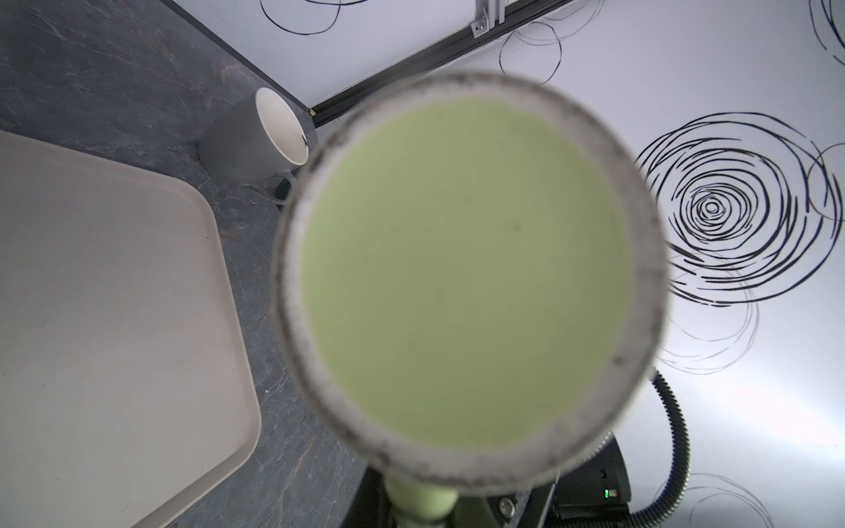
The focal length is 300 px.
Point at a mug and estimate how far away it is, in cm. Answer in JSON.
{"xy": [253, 144], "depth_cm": 31.5}
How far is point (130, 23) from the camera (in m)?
0.309
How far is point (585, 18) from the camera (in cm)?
57.4
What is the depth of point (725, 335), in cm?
52.8
